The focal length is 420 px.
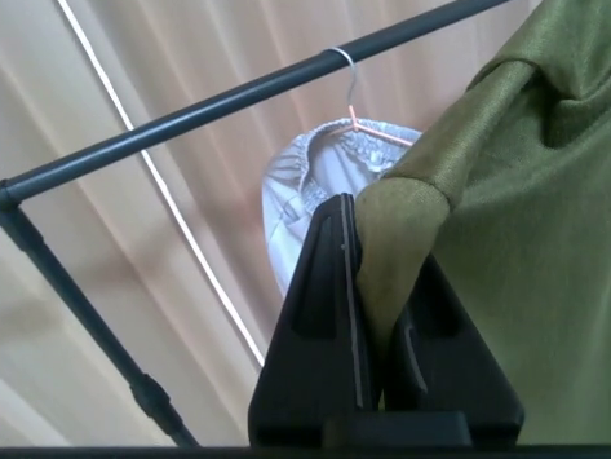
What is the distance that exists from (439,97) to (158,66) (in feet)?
1.481

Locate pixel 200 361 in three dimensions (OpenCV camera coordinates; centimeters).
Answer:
(-19.2, 24.3, 78.2)

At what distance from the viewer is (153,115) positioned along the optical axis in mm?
581

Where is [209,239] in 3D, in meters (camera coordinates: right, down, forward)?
(-0.154, 0.016, 0.690)

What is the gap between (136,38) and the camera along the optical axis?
1.767 feet

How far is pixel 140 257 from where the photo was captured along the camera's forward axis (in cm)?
65.7

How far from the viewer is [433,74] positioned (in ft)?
2.251

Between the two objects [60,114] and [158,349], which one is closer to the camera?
[60,114]

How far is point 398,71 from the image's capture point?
0.666 meters

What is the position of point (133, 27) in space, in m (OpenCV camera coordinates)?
(-0.215, -0.253, 0.533)

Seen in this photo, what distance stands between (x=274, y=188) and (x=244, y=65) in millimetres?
177

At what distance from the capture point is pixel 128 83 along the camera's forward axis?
55.7 cm

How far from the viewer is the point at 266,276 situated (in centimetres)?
76.3

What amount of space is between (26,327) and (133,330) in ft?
0.489

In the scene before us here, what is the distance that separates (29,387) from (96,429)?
15.3 cm

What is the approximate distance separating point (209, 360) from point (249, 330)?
0.295 ft

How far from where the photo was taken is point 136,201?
2.014 ft

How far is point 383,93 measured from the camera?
674 mm

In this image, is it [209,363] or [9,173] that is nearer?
[9,173]

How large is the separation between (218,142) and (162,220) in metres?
0.145
